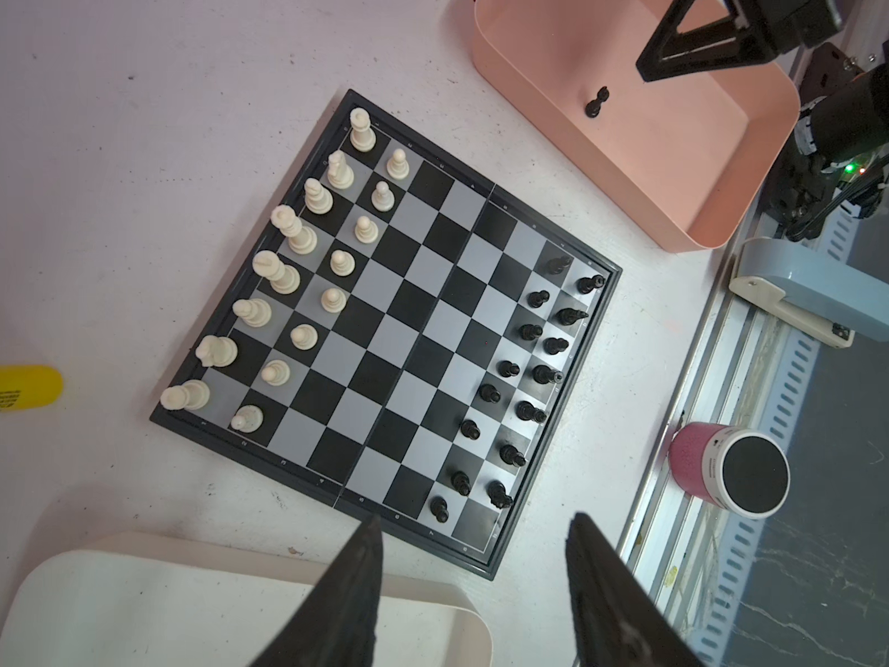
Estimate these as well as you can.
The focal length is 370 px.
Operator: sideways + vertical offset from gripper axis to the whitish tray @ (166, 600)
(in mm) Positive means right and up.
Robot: (-197, -168)
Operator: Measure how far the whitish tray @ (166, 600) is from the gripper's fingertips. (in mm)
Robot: 272
